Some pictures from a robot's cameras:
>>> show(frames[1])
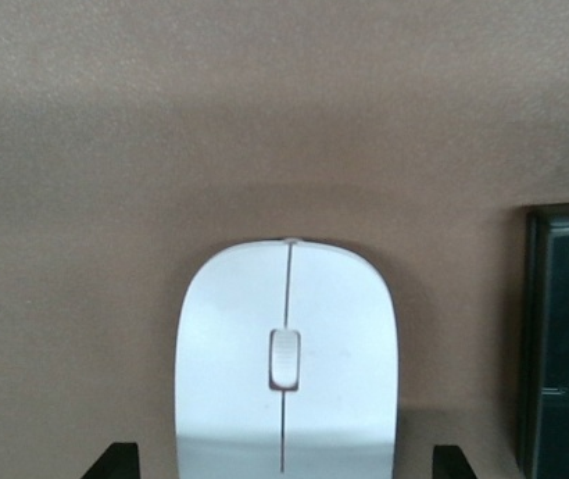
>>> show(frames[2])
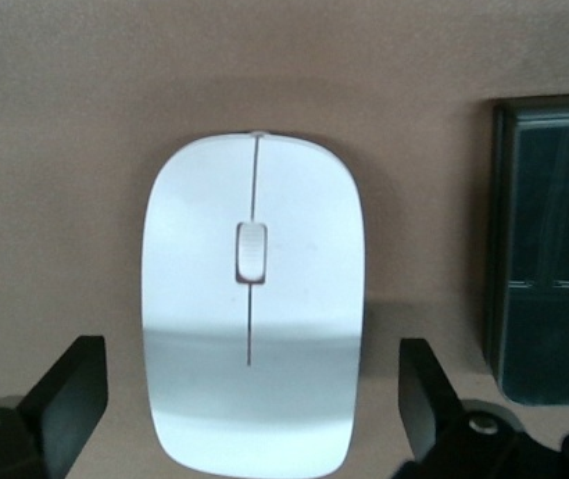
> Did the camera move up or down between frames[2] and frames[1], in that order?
up
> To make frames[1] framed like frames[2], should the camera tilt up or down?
down
